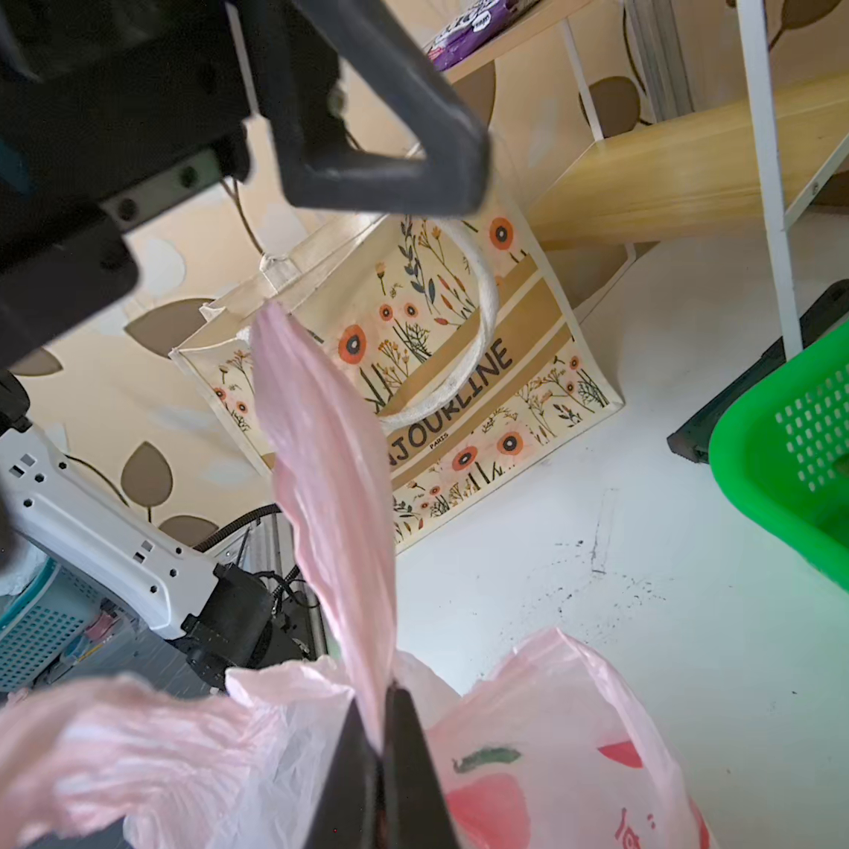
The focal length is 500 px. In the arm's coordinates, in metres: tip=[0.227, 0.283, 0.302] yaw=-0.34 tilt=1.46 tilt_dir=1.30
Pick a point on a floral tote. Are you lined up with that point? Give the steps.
Floral tote: at (459, 371)
Going straight down, the gripper lands at: (374, 720)
Error right in the picture ≈ 0.010 m
Error up in the picture ≈ 0.329 m
Picture right, in the arm's axes = (cos(yaw), sin(yaw)) = (cos(-0.34), sin(-0.34)) = (0.943, -0.333)
Picture up, in the arm's axes = (-sin(yaw), cos(yaw)) = (0.333, 0.943)
Move = error right * picture right + error up * picture up = 0.010 * (0.943, -0.333) + 0.329 * (0.333, 0.943) = (0.119, 0.307) m
Target = tip + move = (0.227, 0.283) + (0.119, 0.307) = (0.346, 0.590) m
Distance to move = sqrt(0.119^2 + 0.307^2) = 0.329 m
Lined up (within 0.02 m)? 0.329 >= 0.02, so no
